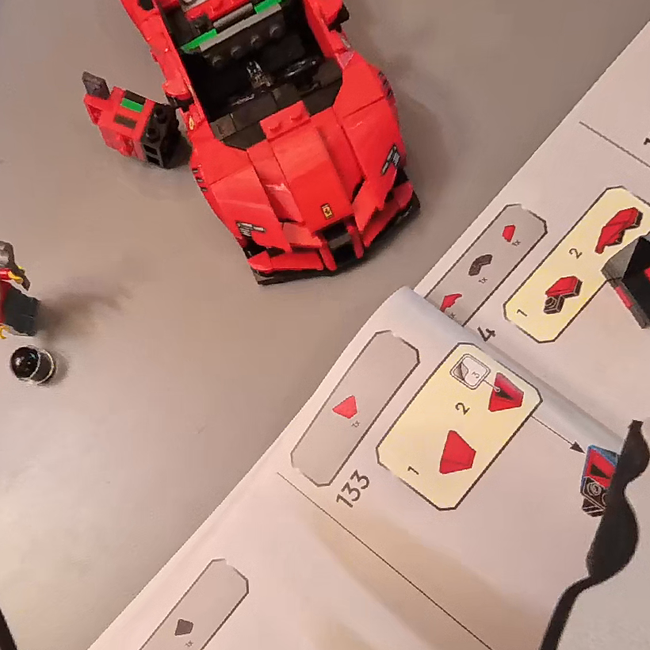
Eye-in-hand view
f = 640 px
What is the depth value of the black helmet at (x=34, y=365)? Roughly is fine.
About 23 cm.
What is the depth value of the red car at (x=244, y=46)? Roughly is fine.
About 26 cm.
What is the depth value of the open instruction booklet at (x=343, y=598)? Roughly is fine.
About 19 cm.
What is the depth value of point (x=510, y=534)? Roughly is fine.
About 18 cm.
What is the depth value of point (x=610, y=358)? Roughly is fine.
About 22 cm.
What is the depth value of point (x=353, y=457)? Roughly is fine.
About 20 cm.
